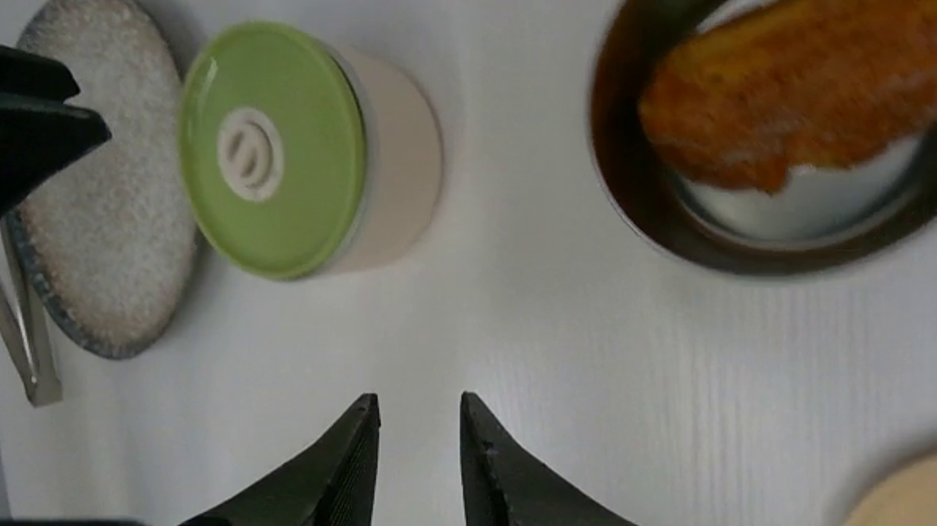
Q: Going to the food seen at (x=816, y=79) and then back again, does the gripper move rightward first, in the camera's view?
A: Yes
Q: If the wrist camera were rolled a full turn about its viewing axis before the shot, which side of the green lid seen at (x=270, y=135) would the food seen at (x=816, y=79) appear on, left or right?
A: Right
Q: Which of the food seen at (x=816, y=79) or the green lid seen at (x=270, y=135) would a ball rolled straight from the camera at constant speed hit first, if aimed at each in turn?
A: The food
